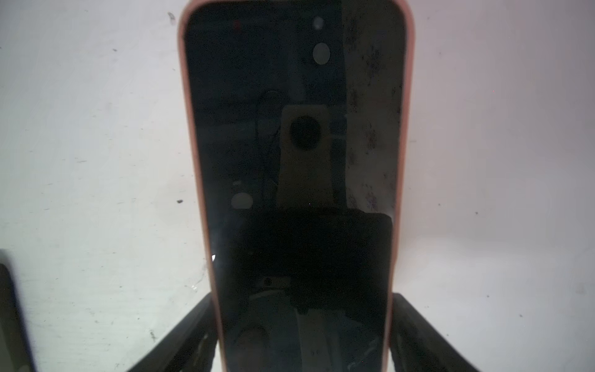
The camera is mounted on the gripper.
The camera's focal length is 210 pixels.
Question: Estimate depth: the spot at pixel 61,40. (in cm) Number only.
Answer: 15.9

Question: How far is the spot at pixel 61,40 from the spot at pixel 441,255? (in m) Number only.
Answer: 0.303

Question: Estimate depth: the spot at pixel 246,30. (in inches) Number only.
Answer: 2.5

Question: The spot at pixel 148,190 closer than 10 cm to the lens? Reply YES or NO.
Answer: NO

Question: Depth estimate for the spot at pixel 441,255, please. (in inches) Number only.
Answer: 4.9

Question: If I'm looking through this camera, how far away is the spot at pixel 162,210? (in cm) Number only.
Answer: 15.3

